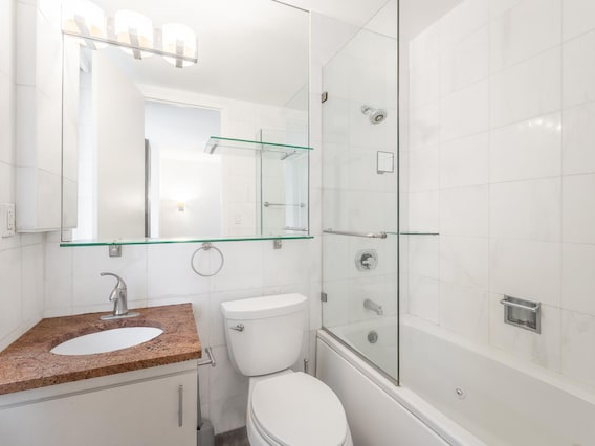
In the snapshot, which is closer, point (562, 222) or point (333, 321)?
point (562, 222)

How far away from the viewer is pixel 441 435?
87 centimetres

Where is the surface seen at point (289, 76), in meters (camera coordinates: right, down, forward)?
(-0.05, -0.83, 1.55)

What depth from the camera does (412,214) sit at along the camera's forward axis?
1923 mm

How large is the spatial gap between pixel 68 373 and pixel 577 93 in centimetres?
199

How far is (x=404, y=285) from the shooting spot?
192 cm

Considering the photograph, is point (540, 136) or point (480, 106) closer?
point (540, 136)

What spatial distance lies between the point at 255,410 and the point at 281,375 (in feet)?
0.86

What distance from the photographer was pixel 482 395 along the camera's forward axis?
133 centimetres

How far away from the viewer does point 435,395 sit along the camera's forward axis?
1.49 metres

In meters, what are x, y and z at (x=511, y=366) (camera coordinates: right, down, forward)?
(0.95, 0.64, 1.26)

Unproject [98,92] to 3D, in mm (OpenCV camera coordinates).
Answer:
(-861, -564, 1143)

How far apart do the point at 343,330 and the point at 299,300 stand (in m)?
0.33

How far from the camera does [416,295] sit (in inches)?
73.0

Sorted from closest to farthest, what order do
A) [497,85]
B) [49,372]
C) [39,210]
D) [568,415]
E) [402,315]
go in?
[49,372], [39,210], [568,415], [497,85], [402,315]

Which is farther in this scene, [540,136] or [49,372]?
[540,136]

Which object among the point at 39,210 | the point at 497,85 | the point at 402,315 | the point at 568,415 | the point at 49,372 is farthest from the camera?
the point at 402,315

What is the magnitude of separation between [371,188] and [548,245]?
788mm

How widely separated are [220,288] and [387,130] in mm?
1068

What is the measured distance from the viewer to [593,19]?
1088mm

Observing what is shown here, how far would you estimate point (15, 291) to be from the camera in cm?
89

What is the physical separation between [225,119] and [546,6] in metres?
1.49

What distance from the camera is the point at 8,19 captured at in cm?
83
